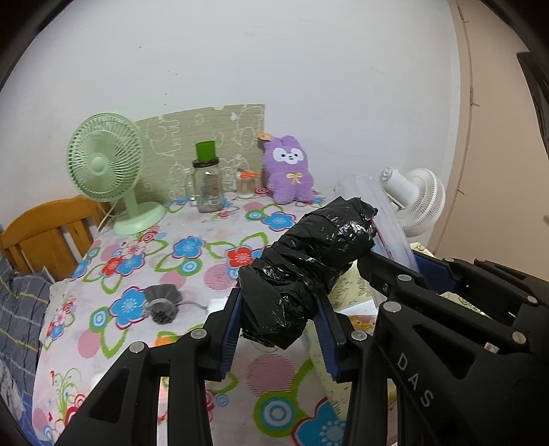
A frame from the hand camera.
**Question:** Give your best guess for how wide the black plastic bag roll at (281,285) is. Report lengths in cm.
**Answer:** Around 4.2 cm

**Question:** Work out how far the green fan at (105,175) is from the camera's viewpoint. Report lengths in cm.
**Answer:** Around 33.2 cm

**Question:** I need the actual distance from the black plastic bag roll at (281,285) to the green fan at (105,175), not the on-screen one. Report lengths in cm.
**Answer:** Around 46.7 cm

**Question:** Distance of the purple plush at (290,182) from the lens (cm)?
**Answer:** Around 56.1 cm

